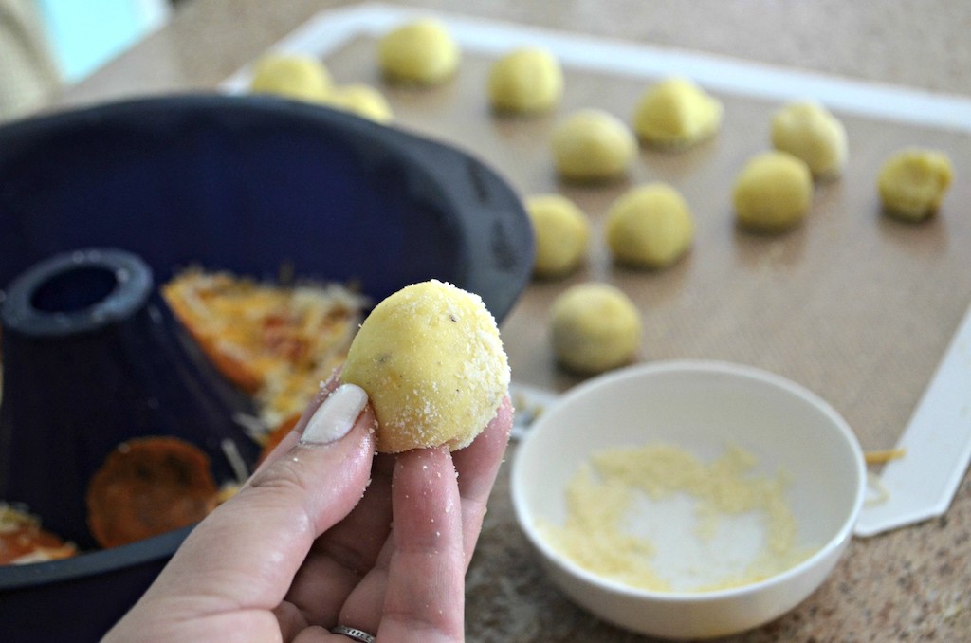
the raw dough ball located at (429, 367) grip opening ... 38 mm
